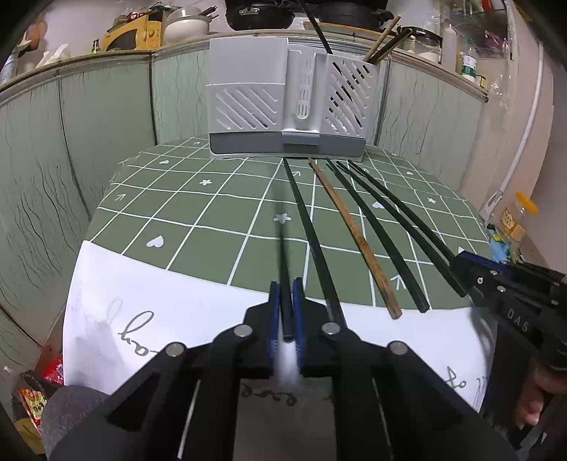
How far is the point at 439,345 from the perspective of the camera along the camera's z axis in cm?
10.0

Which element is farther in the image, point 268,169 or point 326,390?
point 268,169

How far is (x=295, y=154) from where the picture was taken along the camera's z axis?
11.85 inches

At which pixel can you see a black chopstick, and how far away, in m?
[284, 255], 0.155 m

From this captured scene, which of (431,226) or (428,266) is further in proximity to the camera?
(431,226)

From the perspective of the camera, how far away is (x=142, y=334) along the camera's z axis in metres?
0.094

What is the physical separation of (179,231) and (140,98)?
32.96 inches

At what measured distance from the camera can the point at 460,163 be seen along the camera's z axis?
625mm

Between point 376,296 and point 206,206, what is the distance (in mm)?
165

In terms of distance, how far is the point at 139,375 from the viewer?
0.161ft

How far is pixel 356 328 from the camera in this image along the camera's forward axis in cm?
11.4

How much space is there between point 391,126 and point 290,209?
0.652 m

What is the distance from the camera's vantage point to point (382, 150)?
16.16 inches

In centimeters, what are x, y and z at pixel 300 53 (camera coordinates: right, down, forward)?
(2.1, -23.4, 20.6)

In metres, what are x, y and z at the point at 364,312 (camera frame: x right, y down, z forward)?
(0.049, 0.047, 0.123)

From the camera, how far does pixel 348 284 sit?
139 mm

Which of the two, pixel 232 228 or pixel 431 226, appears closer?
pixel 232 228

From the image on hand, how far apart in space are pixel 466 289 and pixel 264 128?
300 mm
